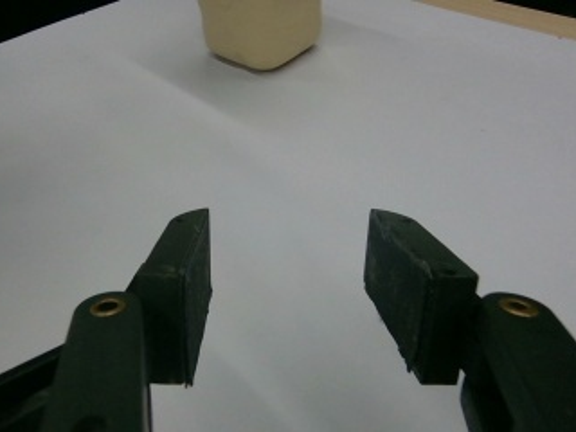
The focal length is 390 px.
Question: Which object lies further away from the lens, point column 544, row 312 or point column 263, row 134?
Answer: point column 263, row 134

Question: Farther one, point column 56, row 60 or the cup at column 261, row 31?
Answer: point column 56, row 60

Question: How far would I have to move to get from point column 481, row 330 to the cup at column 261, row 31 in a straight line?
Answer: 0.271 m

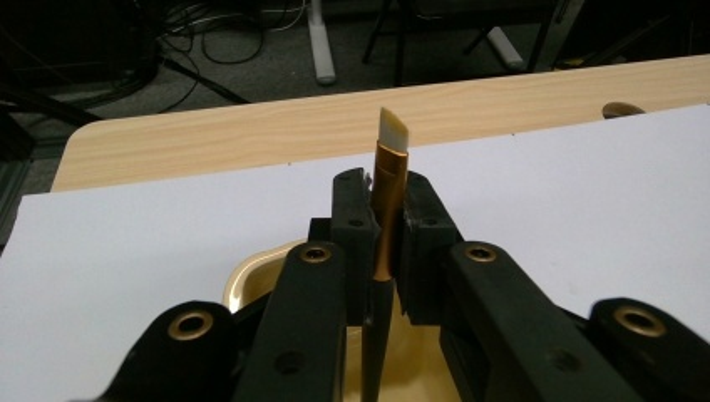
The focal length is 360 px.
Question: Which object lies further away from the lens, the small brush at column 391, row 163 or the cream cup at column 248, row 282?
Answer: the cream cup

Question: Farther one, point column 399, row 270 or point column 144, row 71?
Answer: point column 144, row 71

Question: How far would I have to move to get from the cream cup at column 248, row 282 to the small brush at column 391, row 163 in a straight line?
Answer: 0.070 m

